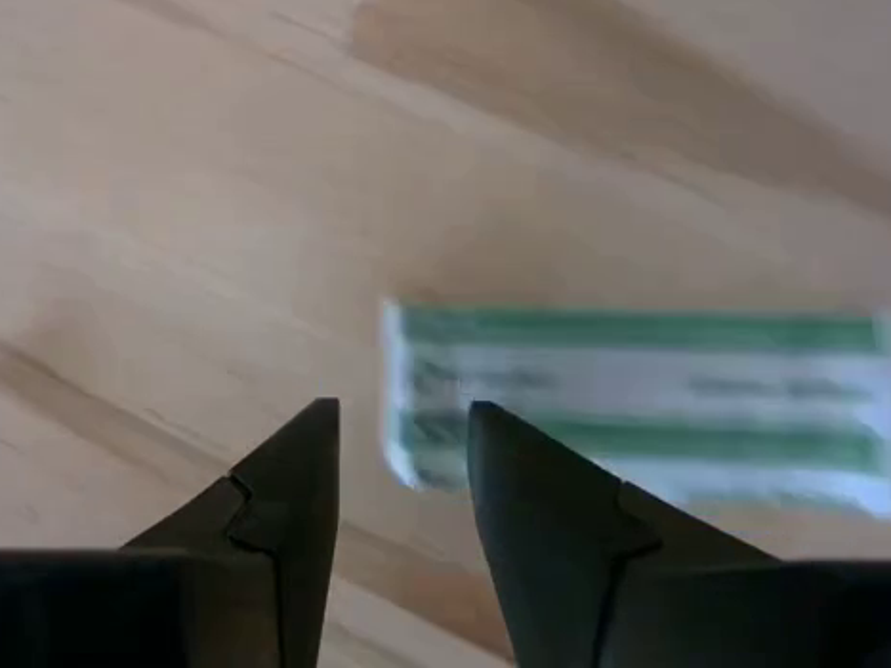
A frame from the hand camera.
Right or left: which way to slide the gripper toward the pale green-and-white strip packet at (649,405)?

Right.

